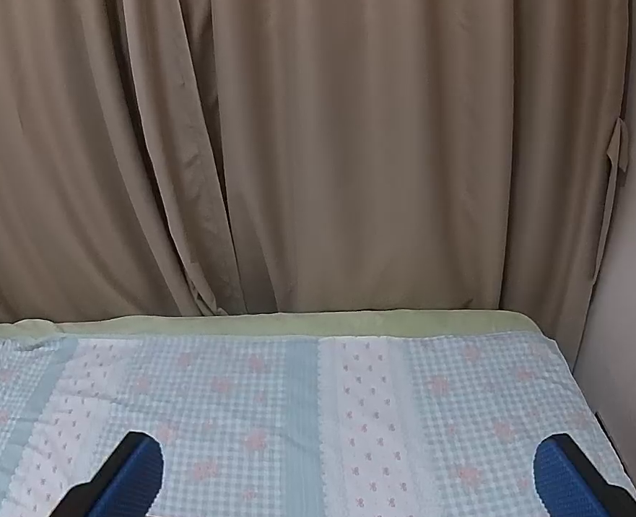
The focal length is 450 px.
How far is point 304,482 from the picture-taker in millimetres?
632

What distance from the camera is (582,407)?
0.704m

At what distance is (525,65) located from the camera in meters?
0.784

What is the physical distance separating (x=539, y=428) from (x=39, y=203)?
118.0cm

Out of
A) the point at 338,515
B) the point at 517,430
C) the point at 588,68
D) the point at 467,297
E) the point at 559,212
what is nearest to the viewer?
the point at 338,515

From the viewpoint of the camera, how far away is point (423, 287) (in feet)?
3.299

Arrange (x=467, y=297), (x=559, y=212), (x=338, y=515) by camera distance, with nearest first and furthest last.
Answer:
1. (x=338, y=515)
2. (x=559, y=212)
3. (x=467, y=297)

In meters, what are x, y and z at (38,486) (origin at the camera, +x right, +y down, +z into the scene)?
(-0.519, 0.391, 0.609)

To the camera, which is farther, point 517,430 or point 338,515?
point 517,430

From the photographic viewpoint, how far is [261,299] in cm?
113.5

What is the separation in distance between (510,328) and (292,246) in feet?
1.753

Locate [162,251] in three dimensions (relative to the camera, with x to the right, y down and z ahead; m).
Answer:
(-0.359, -0.022, 0.982)

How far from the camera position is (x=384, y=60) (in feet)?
2.512

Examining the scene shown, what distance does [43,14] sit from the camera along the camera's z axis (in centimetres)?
70.2

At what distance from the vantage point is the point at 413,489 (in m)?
0.603

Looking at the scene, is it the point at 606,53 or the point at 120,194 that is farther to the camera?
the point at 120,194

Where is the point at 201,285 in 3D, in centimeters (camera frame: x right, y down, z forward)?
(-28.1, 6.2, 104.9)

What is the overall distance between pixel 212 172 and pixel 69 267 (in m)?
0.452

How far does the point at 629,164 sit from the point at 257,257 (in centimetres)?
88.0

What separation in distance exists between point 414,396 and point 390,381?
0.190 feet

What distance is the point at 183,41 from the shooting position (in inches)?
30.60

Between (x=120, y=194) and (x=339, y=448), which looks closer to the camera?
(x=339, y=448)

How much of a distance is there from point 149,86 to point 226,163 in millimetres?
246
